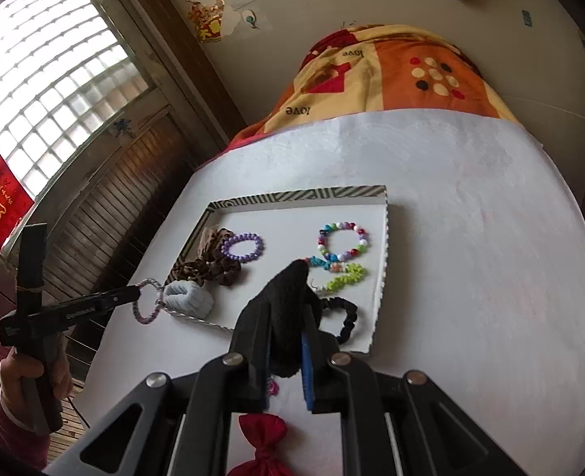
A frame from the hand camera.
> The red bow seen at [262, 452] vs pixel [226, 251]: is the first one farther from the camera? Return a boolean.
false
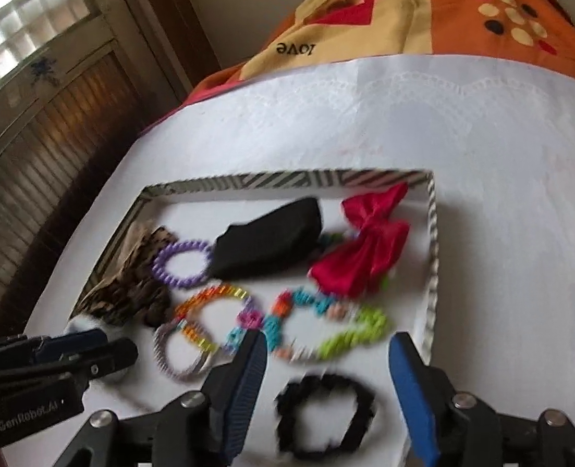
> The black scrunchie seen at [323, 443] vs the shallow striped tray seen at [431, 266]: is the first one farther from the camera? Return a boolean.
false
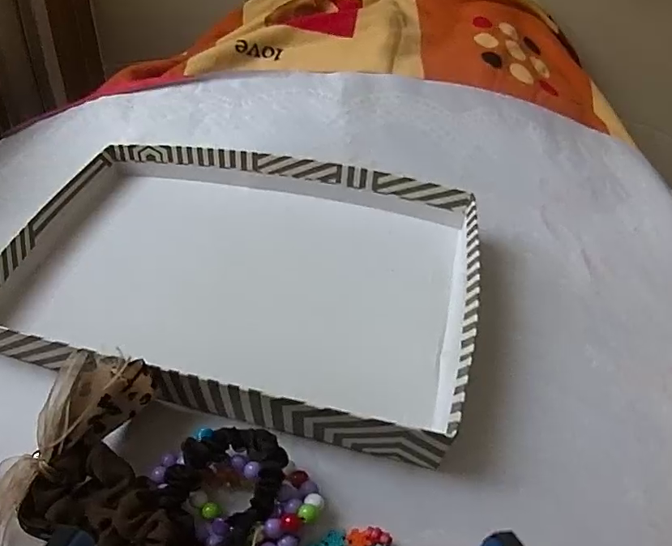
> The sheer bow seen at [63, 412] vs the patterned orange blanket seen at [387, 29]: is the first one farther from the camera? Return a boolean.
false
